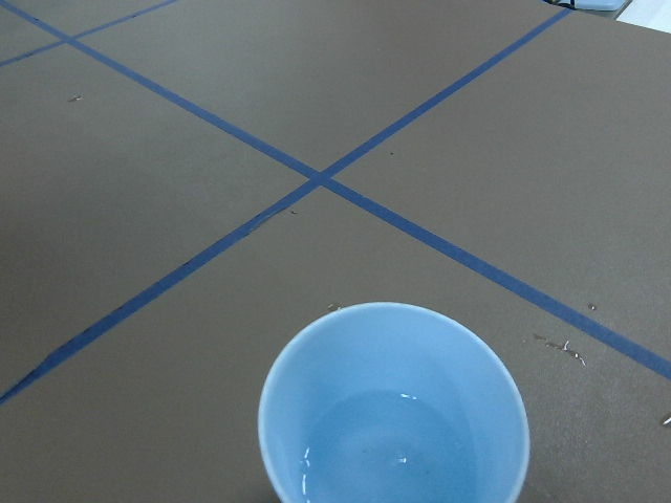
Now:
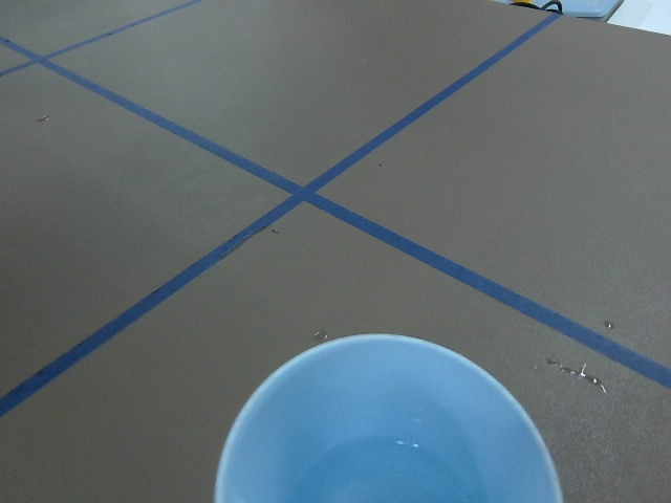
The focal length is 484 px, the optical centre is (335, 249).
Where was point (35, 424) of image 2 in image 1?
[84, 375]
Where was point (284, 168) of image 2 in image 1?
[302, 153]
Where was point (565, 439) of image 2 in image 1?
[545, 402]
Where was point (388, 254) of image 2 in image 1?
[397, 236]
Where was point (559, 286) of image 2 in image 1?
[550, 271]
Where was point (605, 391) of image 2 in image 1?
[584, 364]
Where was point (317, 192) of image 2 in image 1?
[332, 177]
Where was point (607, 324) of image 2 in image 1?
[591, 306]
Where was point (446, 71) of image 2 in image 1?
[457, 64]
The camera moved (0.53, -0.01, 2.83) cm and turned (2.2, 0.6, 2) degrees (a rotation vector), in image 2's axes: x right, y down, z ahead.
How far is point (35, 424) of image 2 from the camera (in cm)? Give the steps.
In image 1: (84, 375)
Lens distortion: small
Without the rotation = (84, 375) rotated by (-2.2, -0.6, -2) degrees = (80, 405)
Disparity in x = 80 - 35 = 45 px
Pixels from centre = 80 - 335 = -255 px
Depth = (focal length × move right - pixels from centre × move ahead) / disparity = (484 × 0.53 - (-255) × 2.83) / 45 = (256.52 - (-721.65)) / 45 = 978.17 / 45 = 21.7 cm
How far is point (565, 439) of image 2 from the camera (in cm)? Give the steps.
In image 1: (545, 402)
Lens distortion: small
Without the rotation = (545, 402) rotated by (-2.2, -0.6, -2) degrees = (547, 415)
Disparity in y = 415 - 439 = -24 px
Pixels from centre = 415 - 249 = 166 px
Depth = (focal length × move down - pixels from centre × move ahead) / disparity = (484 × (-0.01) - 166 × 2.83) / (-24) = (-4.84 - 469.78) / (-24) = -474.62 / (-24) = 19.8 cm
